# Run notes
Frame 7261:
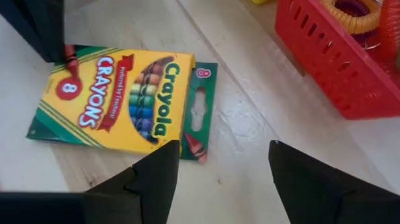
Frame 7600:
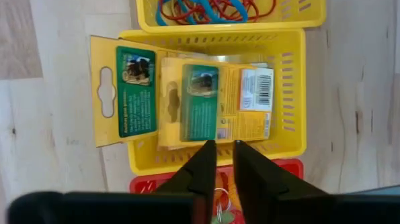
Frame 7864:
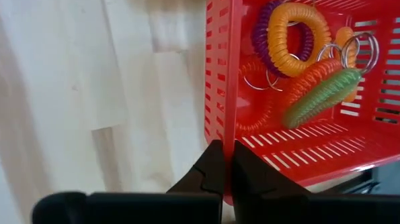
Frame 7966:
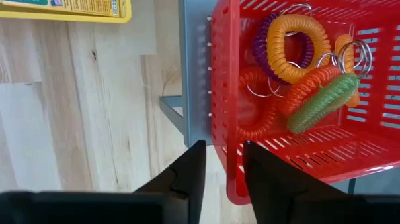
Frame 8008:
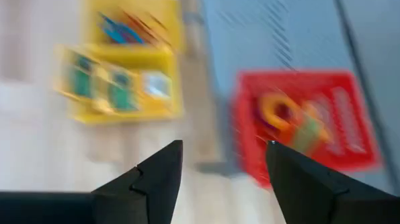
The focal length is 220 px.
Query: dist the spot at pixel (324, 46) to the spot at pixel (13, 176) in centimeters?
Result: approx. 68.2 cm
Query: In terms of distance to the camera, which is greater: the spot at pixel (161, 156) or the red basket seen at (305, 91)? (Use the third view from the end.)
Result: the spot at pixel (161, 156)
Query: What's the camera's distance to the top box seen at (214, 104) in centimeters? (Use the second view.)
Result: approx. 18.8 cm
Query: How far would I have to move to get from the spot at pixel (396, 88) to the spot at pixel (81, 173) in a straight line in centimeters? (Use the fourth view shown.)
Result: approx. 34.9 cm
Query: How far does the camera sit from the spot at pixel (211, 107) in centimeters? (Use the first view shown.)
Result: approx. 14.8 cm
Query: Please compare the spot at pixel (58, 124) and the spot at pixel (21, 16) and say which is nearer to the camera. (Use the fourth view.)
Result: the spot at pixel (21, 16)
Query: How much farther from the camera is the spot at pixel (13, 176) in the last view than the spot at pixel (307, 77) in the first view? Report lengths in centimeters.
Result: 16.3 cm
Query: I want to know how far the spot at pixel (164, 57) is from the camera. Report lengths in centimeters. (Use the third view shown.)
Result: approx. 27.1 cm
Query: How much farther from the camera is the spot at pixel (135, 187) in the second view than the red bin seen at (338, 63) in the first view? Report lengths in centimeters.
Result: 5.8 cm
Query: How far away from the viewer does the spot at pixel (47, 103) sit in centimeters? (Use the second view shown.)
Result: approx. 21.2 cm
